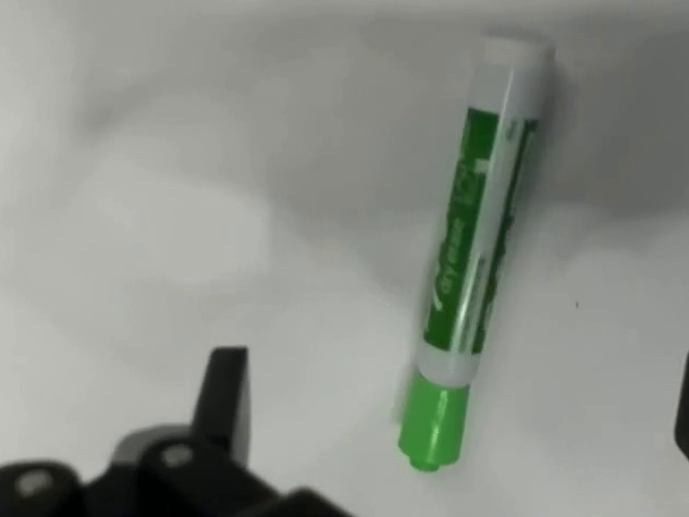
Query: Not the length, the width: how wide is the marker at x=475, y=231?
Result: 18 millimeters
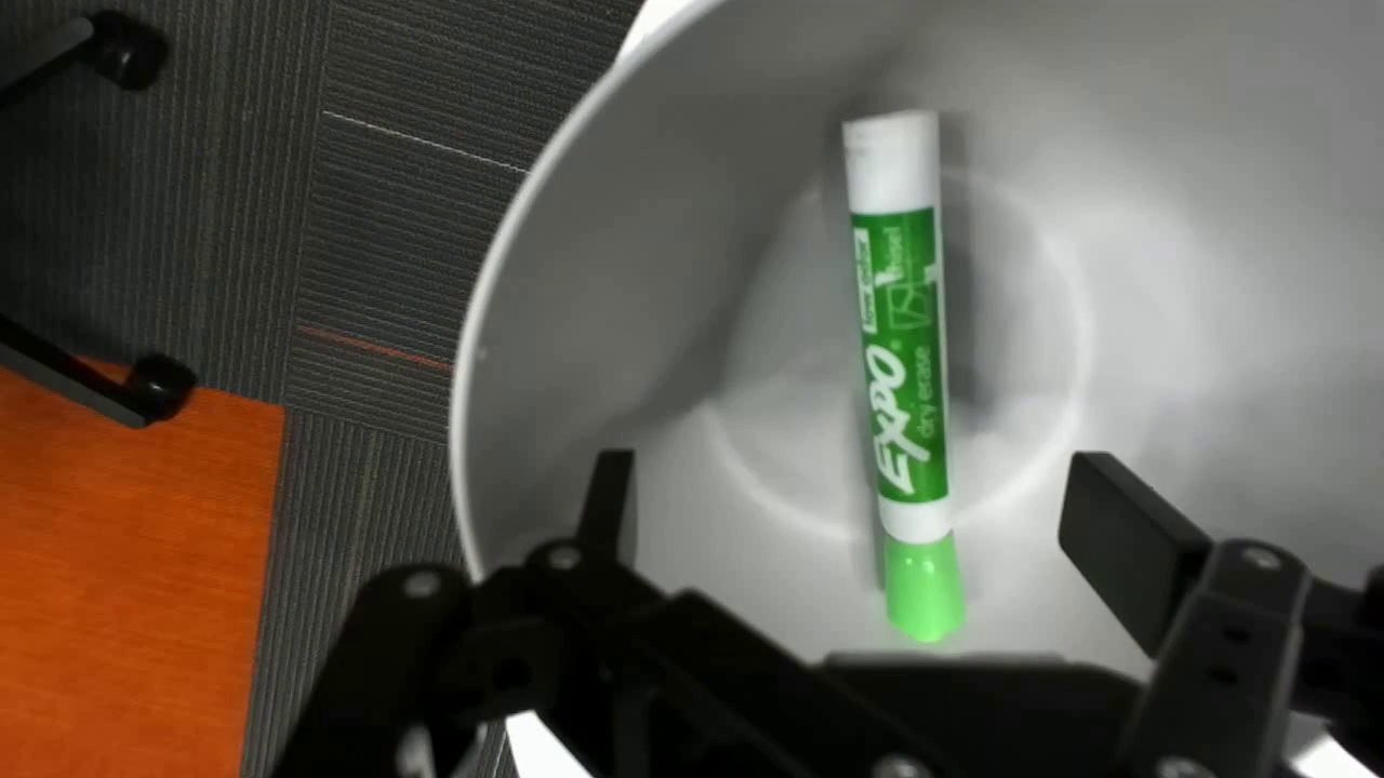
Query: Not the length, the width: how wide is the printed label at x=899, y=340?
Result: 15 millimeters
